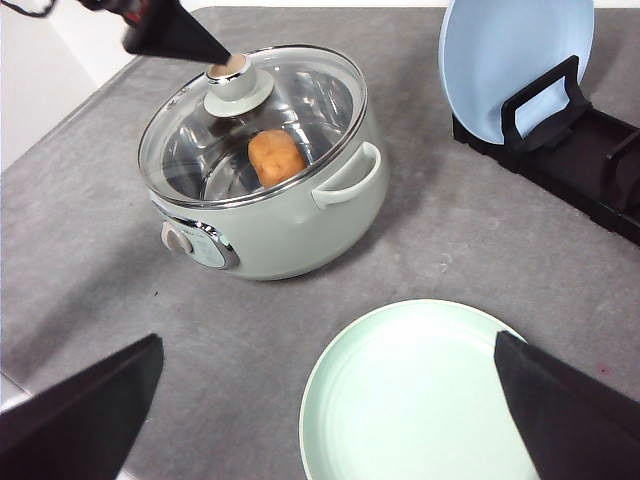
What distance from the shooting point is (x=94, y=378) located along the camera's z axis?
0.086 metres

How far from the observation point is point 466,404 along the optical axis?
1.178 ft

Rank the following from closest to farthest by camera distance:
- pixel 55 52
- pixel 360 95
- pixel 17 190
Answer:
pixel 360 95, pixel 17 190, pixel 55 52

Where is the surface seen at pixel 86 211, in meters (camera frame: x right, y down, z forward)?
(-0.351, -0.039, 0.659)

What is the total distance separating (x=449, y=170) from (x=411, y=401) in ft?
0.892

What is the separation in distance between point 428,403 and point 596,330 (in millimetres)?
152

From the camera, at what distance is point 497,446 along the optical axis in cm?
33.6

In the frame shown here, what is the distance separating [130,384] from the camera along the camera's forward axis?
0.094 metres

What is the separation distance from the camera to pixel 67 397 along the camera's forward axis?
0.079m

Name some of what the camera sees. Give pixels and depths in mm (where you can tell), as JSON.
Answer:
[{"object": "green plate", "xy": [419, 401], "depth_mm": 370}, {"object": "glass lid", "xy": [255, 126]}]

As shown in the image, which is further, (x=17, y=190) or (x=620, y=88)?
(x=17, y=190)

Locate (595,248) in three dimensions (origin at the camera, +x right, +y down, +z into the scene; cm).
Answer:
(24.6, 0.9, 42.0)

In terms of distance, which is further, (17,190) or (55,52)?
(55,52)

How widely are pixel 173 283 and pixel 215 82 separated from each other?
24.1 cm

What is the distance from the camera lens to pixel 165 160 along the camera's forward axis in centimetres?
47.1

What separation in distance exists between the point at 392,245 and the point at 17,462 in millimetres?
431

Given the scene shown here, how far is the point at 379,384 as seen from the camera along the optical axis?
1.268 feet

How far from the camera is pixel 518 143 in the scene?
0.486m
